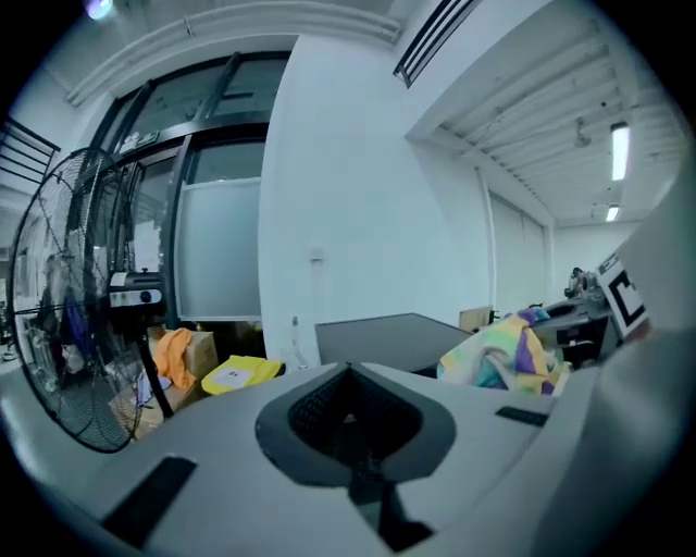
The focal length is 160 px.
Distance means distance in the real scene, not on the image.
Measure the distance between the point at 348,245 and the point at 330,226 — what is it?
0.176 metres

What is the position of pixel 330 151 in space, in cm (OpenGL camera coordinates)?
(-11.0, 96.4, -102.3)

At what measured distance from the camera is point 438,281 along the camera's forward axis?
51.60 inches

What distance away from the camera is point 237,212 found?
1194 millimetres

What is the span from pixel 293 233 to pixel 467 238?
5.283ft

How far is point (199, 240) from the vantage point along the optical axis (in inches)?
44.56

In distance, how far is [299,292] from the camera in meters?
1.030

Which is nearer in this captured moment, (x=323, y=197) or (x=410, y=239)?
(x=323, y=197)

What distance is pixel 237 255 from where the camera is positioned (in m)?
1.221

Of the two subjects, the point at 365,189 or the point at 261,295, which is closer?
the point at 261,295

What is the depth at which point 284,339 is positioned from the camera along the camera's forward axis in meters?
1.011

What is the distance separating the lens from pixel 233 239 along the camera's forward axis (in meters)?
1.203

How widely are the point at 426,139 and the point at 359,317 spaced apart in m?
1.782

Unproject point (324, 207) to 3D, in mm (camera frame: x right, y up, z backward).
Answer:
(-137, 504, -1042)

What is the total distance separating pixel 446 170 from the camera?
131.0cm

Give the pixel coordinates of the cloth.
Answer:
[507,351]

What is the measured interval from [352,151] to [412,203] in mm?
629

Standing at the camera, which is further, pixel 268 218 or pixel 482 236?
pixel 482 236
